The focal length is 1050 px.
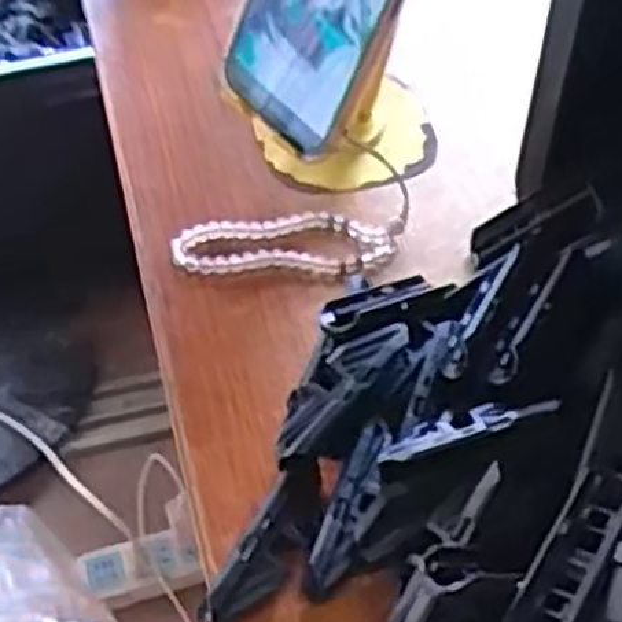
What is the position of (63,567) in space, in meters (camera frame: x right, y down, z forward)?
(-0.231, 0.238, 0.994)

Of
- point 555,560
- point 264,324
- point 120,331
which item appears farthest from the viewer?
point 120,331

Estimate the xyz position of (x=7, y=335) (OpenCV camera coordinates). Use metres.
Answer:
(-0.336, 0.027, 1.162)

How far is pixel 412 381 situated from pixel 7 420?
750mm

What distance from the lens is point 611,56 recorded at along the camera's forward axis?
1.460 ft

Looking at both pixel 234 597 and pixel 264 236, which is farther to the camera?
pixel 264 236

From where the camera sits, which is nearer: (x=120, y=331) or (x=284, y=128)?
(x=284, y=128)

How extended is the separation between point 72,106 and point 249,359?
63.1 centimetres

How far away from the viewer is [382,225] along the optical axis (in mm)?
506

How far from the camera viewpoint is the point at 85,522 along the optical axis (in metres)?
1.008

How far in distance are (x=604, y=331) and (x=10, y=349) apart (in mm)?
856

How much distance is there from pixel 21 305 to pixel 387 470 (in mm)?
885

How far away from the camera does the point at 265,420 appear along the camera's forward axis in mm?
437

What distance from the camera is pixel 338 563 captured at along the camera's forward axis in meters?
0.382

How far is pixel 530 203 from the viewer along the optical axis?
482 mm

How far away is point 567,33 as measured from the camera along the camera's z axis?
1.400 ft

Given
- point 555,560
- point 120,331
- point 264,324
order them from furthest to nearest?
point 120,331 → point 264,324 → point 555,560

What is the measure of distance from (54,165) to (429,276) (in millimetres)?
684

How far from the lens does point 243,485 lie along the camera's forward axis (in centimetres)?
42.4

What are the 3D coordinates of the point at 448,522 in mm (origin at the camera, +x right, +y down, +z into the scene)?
(48, 75, 380)

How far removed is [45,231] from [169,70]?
602 millimetres

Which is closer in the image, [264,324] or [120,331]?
[264,324]

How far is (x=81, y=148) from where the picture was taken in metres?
1.065
